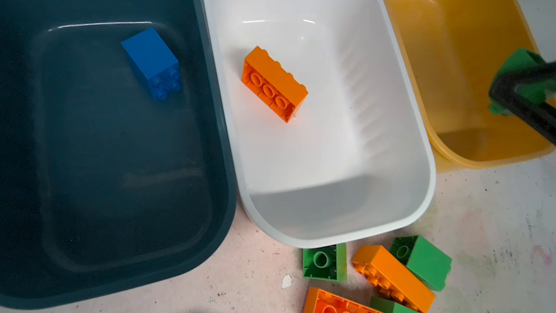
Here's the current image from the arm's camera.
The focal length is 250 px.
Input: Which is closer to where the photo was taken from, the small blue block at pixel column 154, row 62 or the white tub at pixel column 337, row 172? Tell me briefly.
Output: The small blue block, it seems.
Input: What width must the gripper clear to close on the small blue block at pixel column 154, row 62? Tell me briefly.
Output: Maybe 3.6 centimetres.
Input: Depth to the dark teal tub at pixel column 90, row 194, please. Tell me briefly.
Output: Somewhere near 21.0 centimetres.
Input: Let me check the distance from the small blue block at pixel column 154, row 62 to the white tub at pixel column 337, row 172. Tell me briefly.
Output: Roughly 19.6 centimetres.
